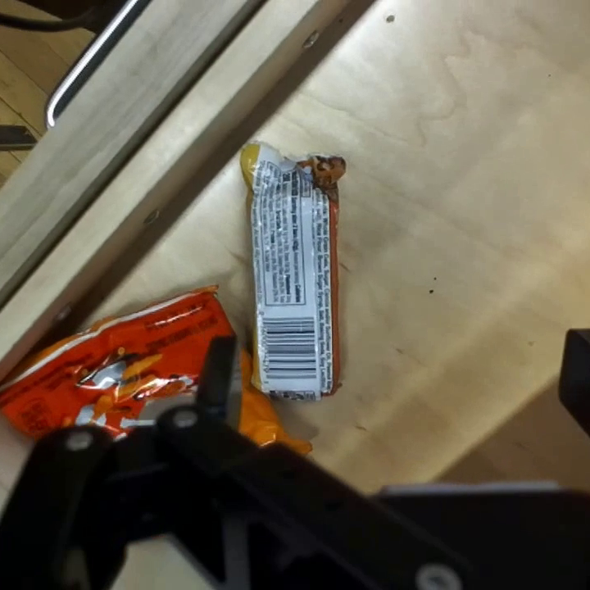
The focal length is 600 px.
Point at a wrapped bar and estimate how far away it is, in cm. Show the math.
Location: (294, 270)
Edges: (284, 398), (293, 160)
Apparent span = √((293 − 284)² + (398 − 160)²) = 238 px
Real span ≈ 11.4 cm
Distance from the camera = focal length × real span ÷ apparent span = 600 × 11.4 ÷ 238 = 28.7 cm
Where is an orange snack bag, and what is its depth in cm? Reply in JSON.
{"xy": [120, 369], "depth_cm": 28.1}
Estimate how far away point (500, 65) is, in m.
0.26
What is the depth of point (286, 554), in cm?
8.5
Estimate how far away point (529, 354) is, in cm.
30.3
